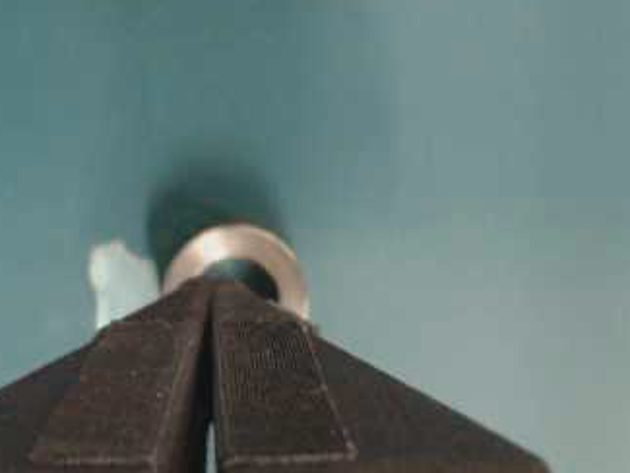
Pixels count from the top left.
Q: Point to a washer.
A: (237,262)
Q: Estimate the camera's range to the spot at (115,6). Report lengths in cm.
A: 21.6
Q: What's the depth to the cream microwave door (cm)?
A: Not in the image.
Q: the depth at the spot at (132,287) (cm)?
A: 22.2
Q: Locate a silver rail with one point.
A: Not visible.
